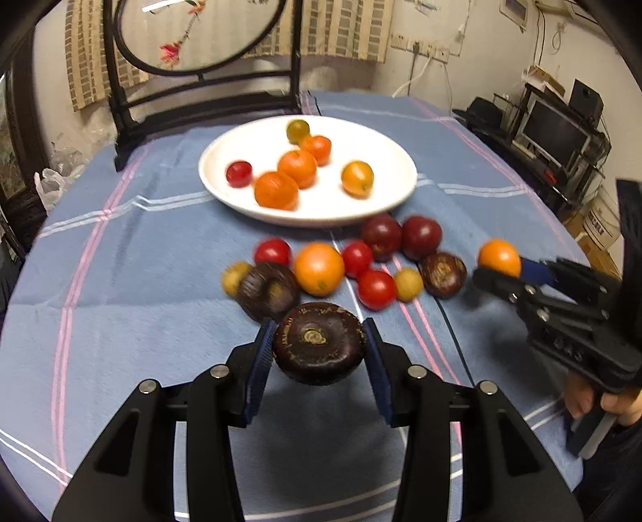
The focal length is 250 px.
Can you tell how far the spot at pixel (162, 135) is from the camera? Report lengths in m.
0.375
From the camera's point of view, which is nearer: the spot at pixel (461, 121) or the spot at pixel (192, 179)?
spot at pixel (192, 179)
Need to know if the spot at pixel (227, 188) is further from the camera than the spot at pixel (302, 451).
Yes.
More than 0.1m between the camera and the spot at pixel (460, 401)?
No.
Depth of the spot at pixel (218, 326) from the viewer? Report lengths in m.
0.167
